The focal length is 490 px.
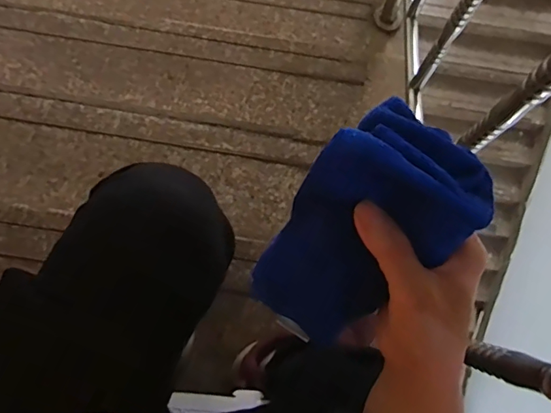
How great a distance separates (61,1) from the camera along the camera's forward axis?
1.596 m

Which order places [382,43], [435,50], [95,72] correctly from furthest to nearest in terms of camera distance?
1. [382,43]
2. [95,72]
3. [435,50]

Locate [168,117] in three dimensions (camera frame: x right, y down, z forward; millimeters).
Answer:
(-241, -202, 1129)

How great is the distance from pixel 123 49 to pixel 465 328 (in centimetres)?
127.7

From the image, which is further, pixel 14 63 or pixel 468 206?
pixel 14 63

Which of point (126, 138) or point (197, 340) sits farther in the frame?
point (126, 138)

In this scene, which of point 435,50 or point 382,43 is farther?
point 382,43

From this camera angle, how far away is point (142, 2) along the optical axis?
157.1 centimetres

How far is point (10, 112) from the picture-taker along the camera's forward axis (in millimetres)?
1115

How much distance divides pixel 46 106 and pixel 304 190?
1024 mm

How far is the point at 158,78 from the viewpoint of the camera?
130.6 cm

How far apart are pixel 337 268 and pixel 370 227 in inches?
1.70

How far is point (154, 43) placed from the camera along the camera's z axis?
4.440 feet

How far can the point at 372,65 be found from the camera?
131.9cm

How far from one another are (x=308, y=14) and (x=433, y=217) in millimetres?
1423

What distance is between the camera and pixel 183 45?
134.9cm

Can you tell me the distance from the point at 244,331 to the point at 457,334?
24.16 inches

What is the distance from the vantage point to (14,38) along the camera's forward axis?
1352 mm

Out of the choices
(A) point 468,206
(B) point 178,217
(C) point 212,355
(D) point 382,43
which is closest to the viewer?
(A) point 468,206

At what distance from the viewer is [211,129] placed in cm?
110.0

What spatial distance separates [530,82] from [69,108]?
3.331 ft

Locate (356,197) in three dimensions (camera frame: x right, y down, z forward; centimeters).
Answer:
(4.5, -0.5, 27.0)

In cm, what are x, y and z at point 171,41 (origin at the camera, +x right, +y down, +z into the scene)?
(-28.2, -45.1, 135.4)
